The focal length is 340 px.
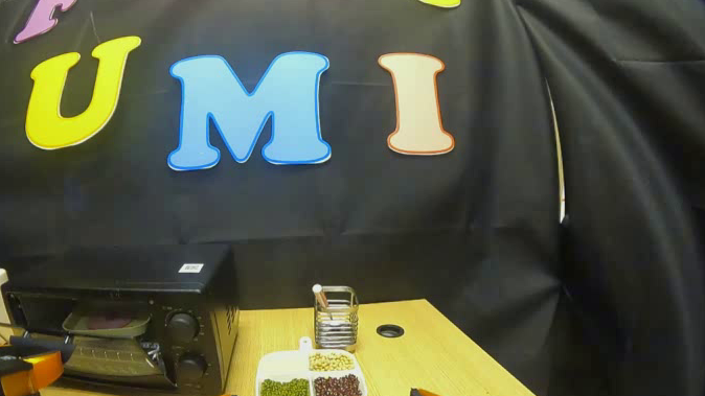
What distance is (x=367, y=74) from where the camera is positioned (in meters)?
0.677

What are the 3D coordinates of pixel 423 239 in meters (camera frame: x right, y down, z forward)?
(0.154, 0.099, 0.707)

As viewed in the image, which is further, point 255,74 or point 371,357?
point 255,74

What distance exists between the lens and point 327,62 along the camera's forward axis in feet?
2.145

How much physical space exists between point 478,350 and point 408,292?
23.8cm

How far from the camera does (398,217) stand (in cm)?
69.1

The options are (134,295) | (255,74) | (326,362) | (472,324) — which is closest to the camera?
(134,295)

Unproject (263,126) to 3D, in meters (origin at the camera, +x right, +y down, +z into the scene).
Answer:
(-0.167, -0.161, 0.619)

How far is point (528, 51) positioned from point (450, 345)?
86.2cm

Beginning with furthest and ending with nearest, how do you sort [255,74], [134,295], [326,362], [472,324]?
[472,324] → [255,74] → [326,362] → [134,295]

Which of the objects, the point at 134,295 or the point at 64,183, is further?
the point at 64,183

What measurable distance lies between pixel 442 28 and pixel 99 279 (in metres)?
0.926

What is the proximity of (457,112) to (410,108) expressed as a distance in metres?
0.118

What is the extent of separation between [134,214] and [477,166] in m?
0.740

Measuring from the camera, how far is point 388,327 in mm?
599

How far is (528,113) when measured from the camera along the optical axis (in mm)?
738

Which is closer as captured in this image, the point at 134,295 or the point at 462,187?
the point at 134,295

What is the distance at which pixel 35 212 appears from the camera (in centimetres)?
47.7

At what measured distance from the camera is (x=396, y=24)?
2.302 ft

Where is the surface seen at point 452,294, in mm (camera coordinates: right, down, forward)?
(240, 246, 730)

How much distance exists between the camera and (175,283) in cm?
34.8

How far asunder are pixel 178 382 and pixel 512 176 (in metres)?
0.801

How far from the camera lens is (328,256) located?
25.88 inches
